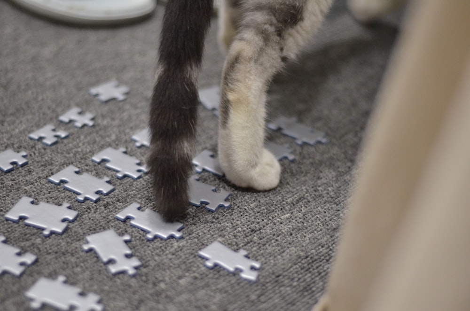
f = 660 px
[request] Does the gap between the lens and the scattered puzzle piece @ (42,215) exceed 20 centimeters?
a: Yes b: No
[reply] a
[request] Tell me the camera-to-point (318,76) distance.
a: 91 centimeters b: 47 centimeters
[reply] b
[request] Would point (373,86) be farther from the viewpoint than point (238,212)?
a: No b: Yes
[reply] b
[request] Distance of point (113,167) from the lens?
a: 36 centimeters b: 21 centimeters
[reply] a
